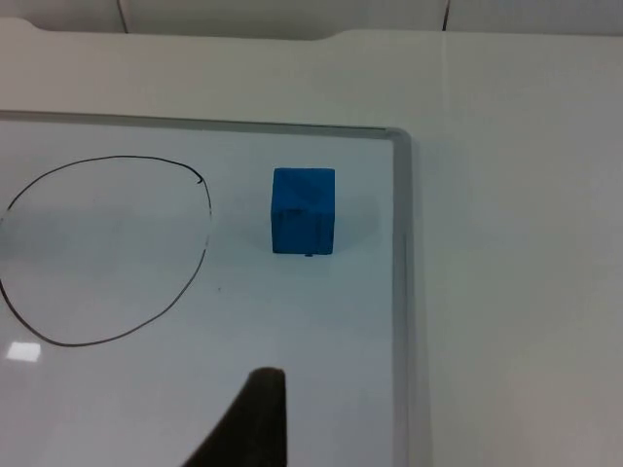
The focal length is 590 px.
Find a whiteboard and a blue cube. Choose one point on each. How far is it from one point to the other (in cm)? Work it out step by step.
Whiteboard: at (104, 240), depth ≈ 49.7 cm
Blue cube: at (304, 192), depth ≈ 45.7 cm
Offset across the image ≈ 17.1 cm
Depth offset = 49.7 - 45.7 = 4.0 cm
Distance = √(offset across the image² + depth offset²) = √(17.1² + 4.0²) = 17.6 cm
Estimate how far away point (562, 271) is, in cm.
47.2
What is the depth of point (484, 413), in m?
0.394
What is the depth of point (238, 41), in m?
0.705
